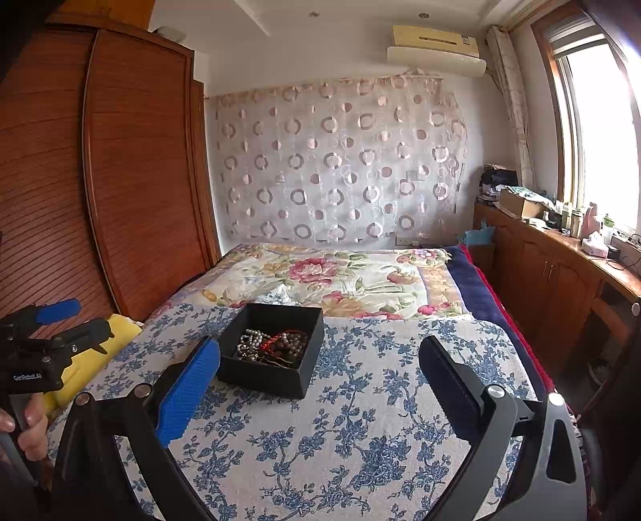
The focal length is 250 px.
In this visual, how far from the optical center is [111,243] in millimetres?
730

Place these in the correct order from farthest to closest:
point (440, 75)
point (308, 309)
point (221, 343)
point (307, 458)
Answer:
point (440, 75) → point (308, 309) → point (221, 343) → point (307, 458)

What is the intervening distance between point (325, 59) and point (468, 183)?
1695 millimetres

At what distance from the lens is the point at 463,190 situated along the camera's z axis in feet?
6.025

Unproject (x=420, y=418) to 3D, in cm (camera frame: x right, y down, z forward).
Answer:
(11.6, 17.0, 23.0)

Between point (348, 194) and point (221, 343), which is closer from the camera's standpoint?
point (221, 343)

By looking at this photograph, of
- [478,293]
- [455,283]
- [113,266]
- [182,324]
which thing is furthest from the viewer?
[455,283]

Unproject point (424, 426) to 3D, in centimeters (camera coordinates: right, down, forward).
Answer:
(11.8, 17.5, 21.8)

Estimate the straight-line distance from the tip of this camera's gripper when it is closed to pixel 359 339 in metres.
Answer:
0.263

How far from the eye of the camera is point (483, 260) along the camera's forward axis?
5.123 ft

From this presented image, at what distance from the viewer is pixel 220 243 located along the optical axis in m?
2.436

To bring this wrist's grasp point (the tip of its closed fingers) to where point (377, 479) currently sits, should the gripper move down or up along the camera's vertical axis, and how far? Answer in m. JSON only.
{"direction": "down", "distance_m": 0.165}

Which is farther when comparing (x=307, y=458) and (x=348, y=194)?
(x=348, y=194)

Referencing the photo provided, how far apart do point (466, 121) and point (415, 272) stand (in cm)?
157.3

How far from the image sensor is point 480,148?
5.405ft

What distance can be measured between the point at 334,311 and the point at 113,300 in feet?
3.014

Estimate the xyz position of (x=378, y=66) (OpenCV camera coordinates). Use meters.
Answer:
(0.514, -1.766, 1.545)

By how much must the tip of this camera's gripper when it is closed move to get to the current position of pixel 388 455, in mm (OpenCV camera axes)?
(70, 153, 65)

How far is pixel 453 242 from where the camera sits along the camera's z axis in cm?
198.7

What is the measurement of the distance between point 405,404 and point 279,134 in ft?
7.228

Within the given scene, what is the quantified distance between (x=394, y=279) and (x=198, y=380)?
114.1 cm

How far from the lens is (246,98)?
71.29 inches

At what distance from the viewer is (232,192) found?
2.209 meters

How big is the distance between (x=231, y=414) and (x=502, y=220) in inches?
76.15

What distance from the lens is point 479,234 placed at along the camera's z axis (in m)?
1.545

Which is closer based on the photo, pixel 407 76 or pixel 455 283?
pixel 455 283

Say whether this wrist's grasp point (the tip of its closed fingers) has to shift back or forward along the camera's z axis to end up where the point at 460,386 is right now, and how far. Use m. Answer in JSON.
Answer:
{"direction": "back", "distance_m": 0.062}
